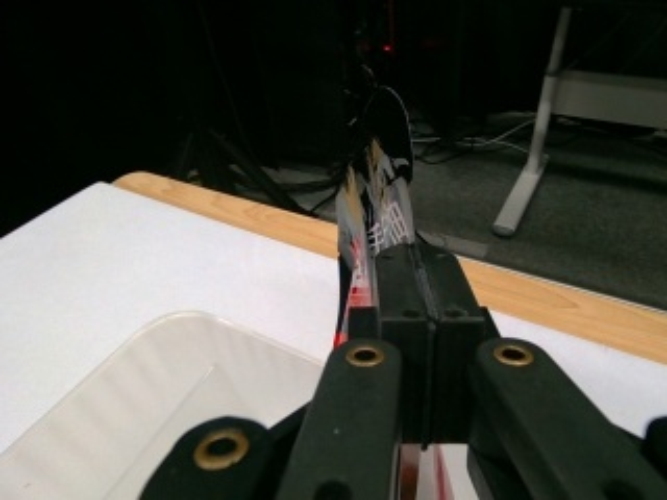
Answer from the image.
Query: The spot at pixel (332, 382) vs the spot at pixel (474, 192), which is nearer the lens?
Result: the spot at pixel (332, 382)
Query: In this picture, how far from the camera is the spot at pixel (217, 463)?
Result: ~5.6 centimeters
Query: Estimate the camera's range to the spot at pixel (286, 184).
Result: ~170.0 centimeters
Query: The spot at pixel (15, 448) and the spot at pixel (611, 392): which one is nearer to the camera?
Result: the spot at pixel (15, 448)
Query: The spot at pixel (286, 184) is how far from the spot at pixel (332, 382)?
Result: ~166.4 centimeters
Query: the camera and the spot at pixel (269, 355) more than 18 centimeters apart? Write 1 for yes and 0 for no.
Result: 1
